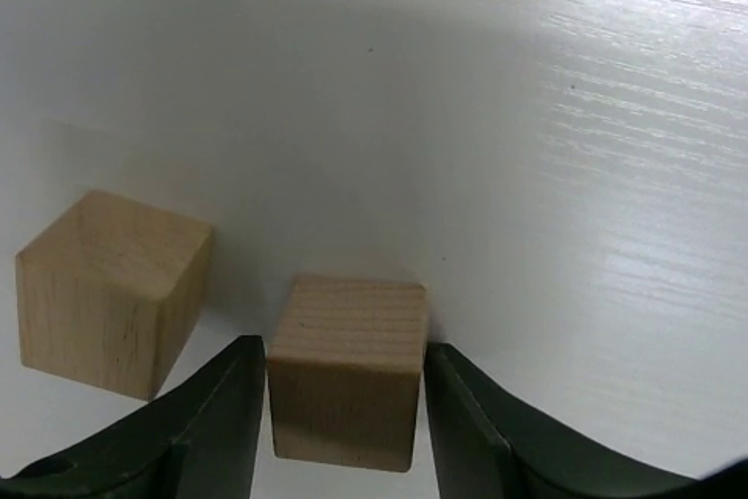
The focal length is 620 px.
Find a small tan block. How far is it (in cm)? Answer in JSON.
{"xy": [111, 281], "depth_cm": 11.5}
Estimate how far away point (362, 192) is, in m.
0.130
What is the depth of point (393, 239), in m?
0.135
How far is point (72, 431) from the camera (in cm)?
18.3
